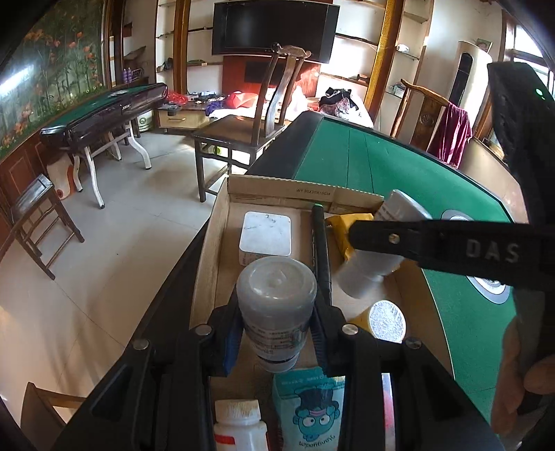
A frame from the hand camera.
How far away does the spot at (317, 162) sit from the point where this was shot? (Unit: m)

0.37 m

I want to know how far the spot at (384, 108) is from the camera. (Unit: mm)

1631 mm

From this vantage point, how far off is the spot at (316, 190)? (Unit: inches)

9 in

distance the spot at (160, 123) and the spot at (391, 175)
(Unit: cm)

257 cm

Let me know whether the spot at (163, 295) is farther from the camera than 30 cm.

No

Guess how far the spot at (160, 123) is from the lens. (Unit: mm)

2010 mm

